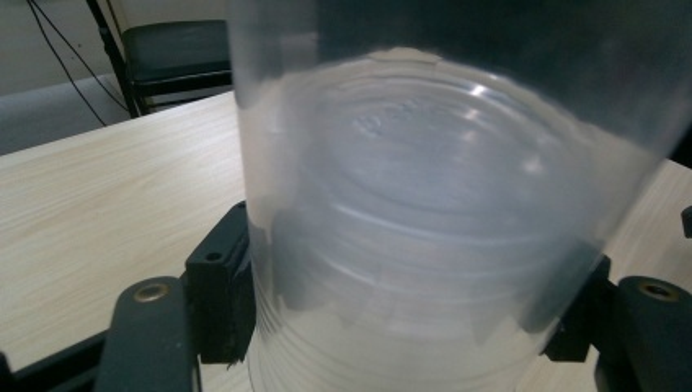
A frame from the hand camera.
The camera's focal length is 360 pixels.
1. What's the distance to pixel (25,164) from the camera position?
0.305m.
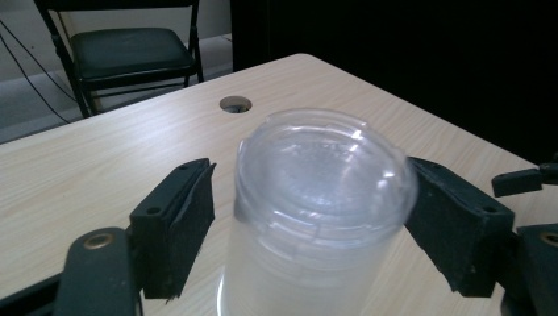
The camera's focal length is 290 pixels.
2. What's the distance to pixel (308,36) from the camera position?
1.158m.
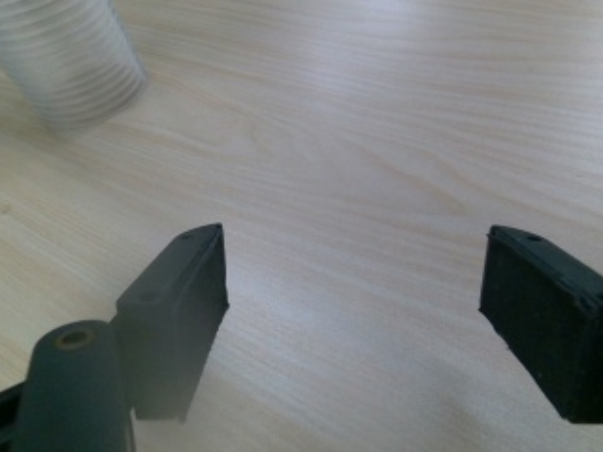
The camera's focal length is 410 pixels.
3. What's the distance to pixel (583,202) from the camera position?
0.162m.
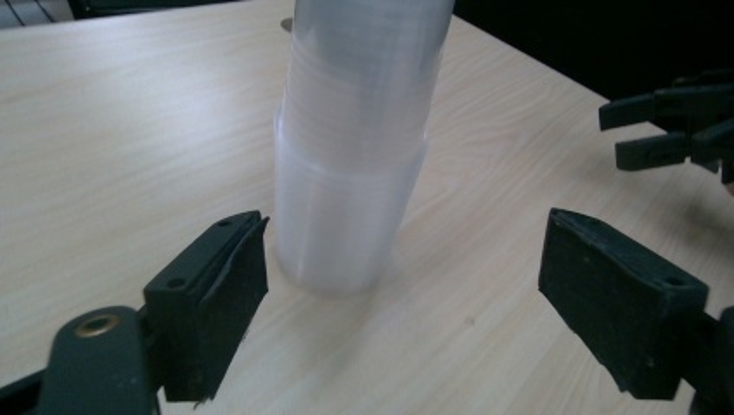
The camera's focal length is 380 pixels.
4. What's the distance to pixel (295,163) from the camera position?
0.157m.
